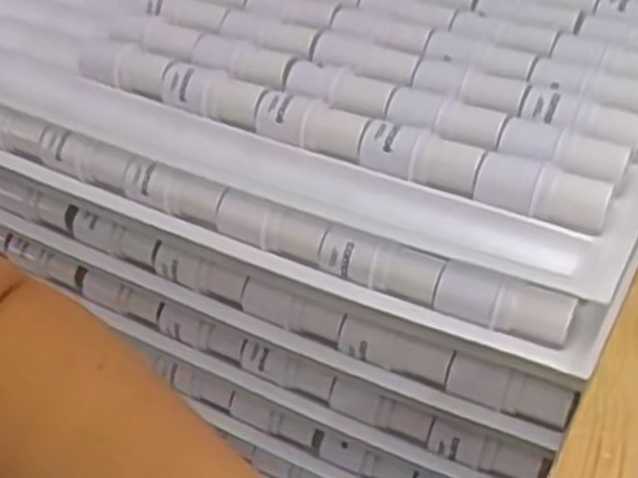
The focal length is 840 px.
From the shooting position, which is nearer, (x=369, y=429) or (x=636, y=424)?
(x=636, y=424)

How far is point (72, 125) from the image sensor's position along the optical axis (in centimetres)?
44.1

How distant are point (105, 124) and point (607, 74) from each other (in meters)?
0.256

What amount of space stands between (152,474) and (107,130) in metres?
0.238

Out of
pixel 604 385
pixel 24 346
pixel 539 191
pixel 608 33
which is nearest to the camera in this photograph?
pixel 24 346

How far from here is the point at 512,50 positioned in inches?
17.99

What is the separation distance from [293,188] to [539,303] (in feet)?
0.406

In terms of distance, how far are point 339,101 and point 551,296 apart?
0.145 m

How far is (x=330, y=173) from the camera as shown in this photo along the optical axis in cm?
40.9

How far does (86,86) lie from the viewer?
0.464m

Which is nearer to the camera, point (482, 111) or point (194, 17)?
point (482, 111)

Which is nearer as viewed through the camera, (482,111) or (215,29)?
(482,111)

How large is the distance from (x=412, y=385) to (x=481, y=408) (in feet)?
0.114

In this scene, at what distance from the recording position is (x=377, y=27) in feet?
1.586

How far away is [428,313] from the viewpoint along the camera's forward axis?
0.373 metres

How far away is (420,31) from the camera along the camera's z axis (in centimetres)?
47.2

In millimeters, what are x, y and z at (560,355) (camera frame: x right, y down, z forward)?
(100, 49, 353)

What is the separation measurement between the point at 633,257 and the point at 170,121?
0.775 feet

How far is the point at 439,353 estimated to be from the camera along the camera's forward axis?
397 mm

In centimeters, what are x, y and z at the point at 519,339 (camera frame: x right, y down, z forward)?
(8.5, 4.3, 35.9)

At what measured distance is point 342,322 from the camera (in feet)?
1.368

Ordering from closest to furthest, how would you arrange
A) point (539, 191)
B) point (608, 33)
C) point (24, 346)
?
point (24, 346) → point (539, 191) → point (608, 33)

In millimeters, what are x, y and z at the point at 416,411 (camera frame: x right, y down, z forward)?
(51, 90, 435)
